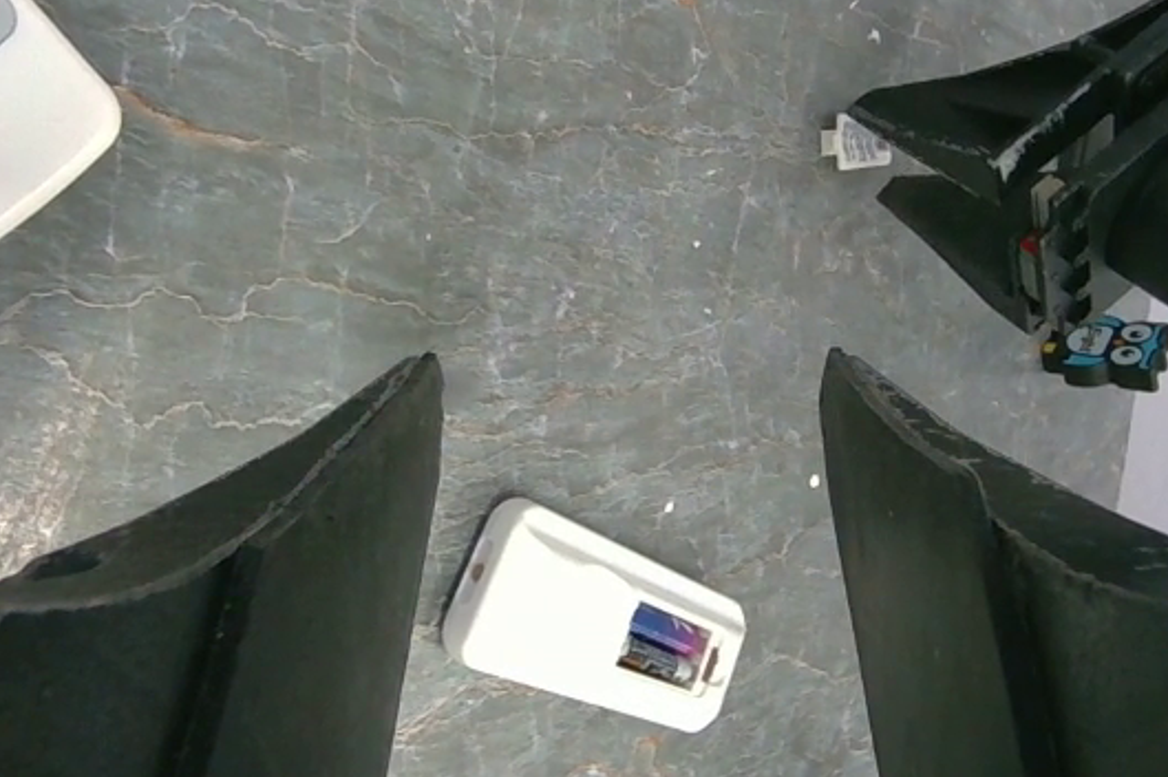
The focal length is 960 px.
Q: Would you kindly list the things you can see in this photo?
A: I can see a white plastic device with an open compartment, part of another white object, a small white piece, a dark owl-shaped item with blue details, and black gripper jaws, over a grey stone-patterned surface.
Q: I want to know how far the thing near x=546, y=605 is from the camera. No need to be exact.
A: 28 centimetres.
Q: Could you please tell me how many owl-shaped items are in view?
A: There is one owl-shaped item in view.
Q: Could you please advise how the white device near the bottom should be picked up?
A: Please grip it gently across its narrower sides and keep it level, so that nothing falls out of its open compartment.
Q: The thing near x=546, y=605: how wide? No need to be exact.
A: 5 centimetres.
